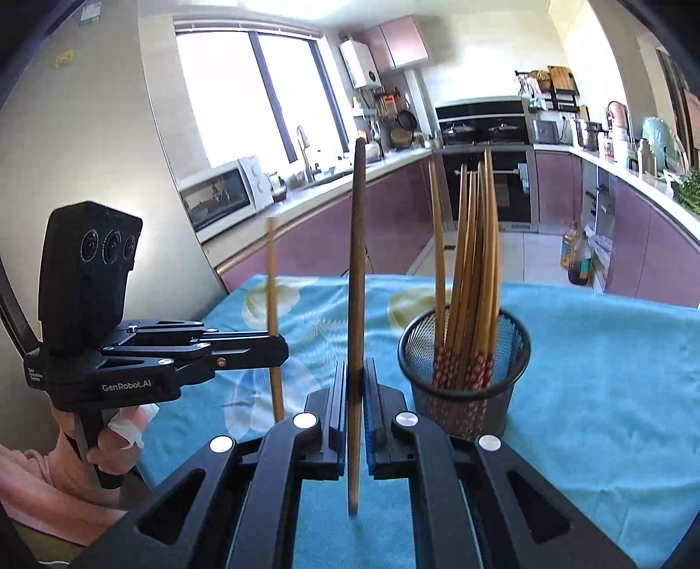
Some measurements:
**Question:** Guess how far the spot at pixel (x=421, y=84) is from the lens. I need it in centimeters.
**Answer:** 196.7 cm.

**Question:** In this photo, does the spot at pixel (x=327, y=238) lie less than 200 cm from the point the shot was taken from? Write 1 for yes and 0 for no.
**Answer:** 1

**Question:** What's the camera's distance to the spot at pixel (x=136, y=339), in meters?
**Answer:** 0.133 m.

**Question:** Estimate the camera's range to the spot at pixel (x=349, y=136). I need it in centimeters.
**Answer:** 206.3 cm.

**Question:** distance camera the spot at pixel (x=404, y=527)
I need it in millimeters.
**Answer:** 142 mm.

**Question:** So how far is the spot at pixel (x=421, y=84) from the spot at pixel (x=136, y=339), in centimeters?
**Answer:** 299.9 cm.

